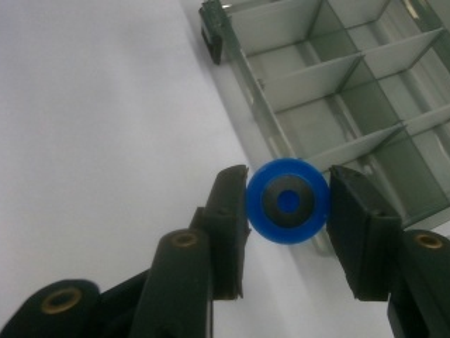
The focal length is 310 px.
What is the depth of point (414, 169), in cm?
16.6
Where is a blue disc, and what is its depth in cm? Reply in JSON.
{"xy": [287, 193], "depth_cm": 8.7}
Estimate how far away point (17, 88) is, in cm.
18.8
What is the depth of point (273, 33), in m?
0.202
